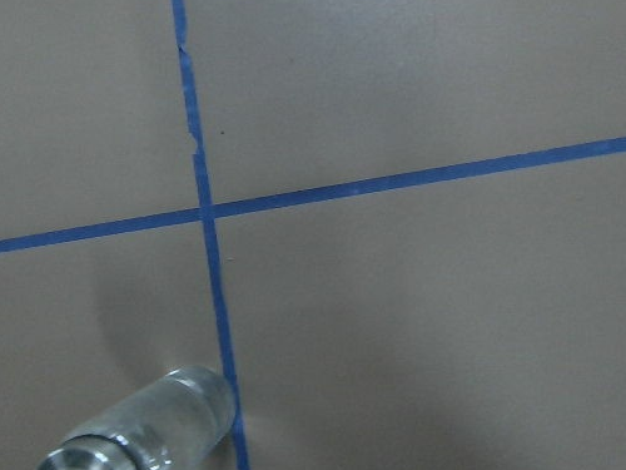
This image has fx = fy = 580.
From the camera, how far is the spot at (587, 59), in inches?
15.8
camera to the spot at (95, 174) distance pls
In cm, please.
44.4
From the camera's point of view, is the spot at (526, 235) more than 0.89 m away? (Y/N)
N
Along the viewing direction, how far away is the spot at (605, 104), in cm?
40.1
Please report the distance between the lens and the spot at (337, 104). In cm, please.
42.2
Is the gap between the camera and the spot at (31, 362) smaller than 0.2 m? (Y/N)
N
